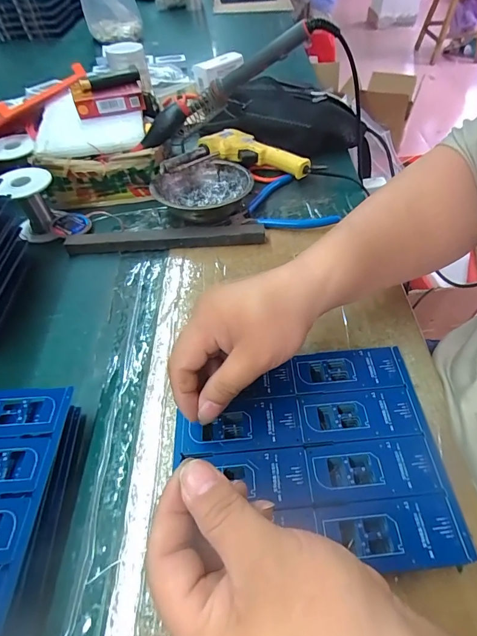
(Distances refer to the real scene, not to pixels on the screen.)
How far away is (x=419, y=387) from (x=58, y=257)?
42.8 centimetres

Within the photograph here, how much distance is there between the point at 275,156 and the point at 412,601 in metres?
0.516

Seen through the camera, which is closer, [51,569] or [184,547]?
[184,547]

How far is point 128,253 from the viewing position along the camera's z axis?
462 millimetres

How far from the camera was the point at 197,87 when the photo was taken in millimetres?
714

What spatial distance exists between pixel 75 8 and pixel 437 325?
1.298m

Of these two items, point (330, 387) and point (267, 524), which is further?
point (330, 387)

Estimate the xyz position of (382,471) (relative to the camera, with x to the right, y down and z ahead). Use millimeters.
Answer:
(103, 110, 257)

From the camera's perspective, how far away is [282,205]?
0.505 meters

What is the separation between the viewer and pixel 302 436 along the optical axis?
0.279 metres

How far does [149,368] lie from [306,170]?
0.355m

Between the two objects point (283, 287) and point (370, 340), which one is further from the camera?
point (370, 340)

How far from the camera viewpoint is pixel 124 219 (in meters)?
0.508

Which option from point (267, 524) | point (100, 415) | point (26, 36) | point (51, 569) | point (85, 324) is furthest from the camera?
point (26, 36)

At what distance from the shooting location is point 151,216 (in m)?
0.509

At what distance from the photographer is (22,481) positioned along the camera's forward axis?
26.9cm

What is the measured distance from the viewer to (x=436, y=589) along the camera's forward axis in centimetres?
22.9

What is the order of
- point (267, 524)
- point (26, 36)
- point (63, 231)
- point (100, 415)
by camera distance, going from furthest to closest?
point (26, 36) → point (63, 231) → point (100, 415) → point (267, 524)

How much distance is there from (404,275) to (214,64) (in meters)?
0.597

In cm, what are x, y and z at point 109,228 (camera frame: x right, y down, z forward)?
(-16.6, -11.6, 50.5)

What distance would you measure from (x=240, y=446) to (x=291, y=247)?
0.252 meters

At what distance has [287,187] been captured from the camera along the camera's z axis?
0.530 metres

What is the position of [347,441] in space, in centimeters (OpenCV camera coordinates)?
(8.3, 9.3, 27.4)
